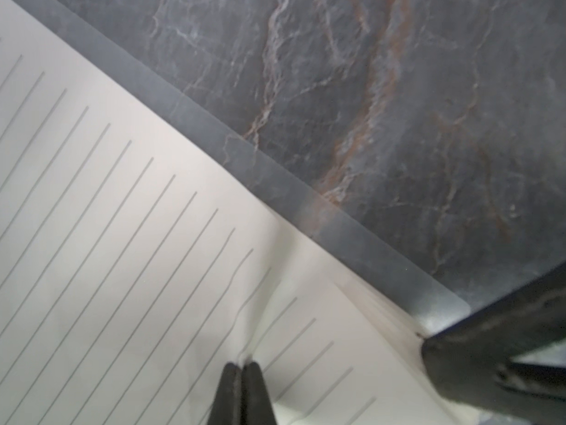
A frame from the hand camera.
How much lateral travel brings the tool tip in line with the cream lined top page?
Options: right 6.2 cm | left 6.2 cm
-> left 6.2 cm
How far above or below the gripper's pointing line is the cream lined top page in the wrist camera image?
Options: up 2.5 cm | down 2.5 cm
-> up 2.5 cm
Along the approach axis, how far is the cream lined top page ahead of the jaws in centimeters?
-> 1.5 cm
